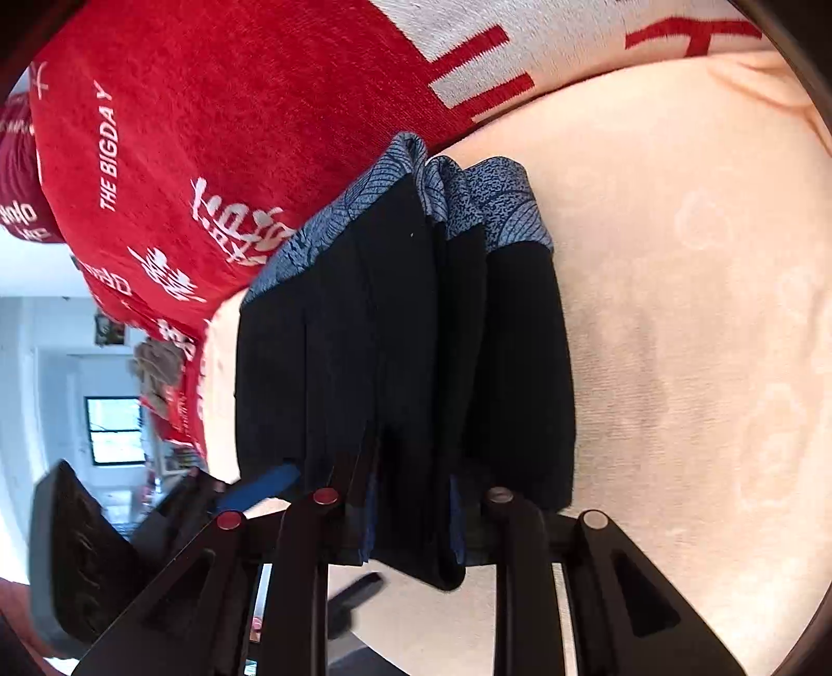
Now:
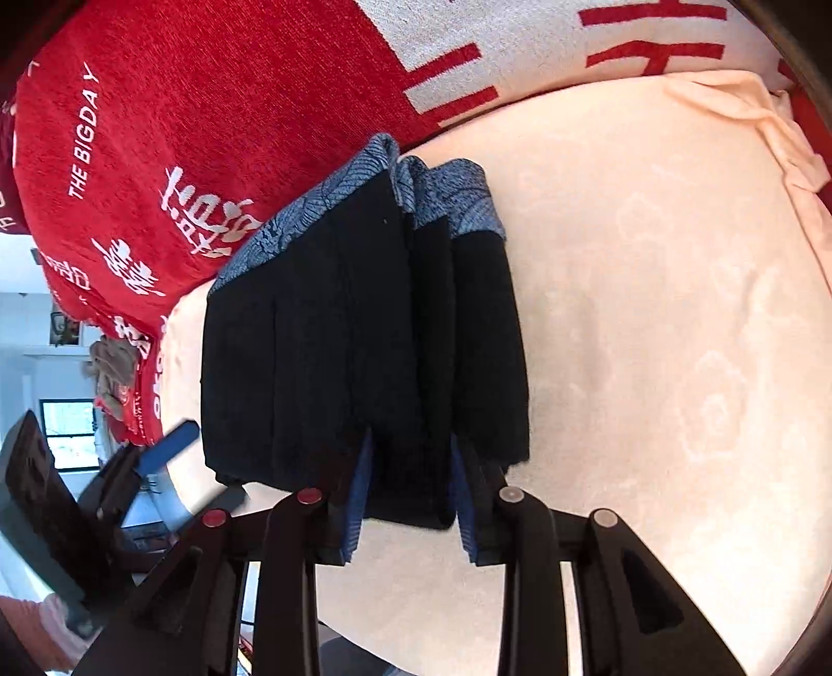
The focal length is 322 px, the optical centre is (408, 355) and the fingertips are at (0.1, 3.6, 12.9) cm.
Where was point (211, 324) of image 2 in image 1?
[243, 336]
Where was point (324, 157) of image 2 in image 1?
[350, 160]
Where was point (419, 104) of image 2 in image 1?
[447, 97]
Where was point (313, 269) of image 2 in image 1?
[339, 282]
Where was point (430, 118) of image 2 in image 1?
[461, 113]
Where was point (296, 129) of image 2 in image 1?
[316, 132]
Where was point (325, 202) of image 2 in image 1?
[348, 212]
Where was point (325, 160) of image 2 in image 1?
[351, 163]
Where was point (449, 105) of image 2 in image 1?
[481, 96]
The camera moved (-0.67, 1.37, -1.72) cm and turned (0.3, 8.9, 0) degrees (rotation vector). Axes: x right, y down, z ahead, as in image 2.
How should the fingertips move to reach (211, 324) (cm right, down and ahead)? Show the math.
Same point in image 1: (243, 336)
Lens distortion: too large to triangulate
Depth ≈ 24.7 cm
Right of the camera ≈ -17.6 cm
Down from the camera ≈ -2.8 cm
Offset = (right, down, depth) − fingertips = (-17.6, -2.8, 24.7) − (0.1, 3.6, 12.9) = (-17.7, -6.4, 11.8) cm
Would closing now pinch that exact spot? no
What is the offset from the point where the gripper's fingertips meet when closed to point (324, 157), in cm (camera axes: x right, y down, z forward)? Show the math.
Same point in image 1: (350, 160)
Lens distortion: too large to triangulate
Depth ≈ 21.7 cm
Right of the camera ≈ -6.8 cm
Down from the camera ≈ -16.0 cm
Offset = (right, down, depth) − fingertips = (-6.8, -16.0, 21.7) − (0.1, 3.6, 12.9) = (-6.9, -19.6, 8.8) cm
Would closing now pinch that exact spot? no
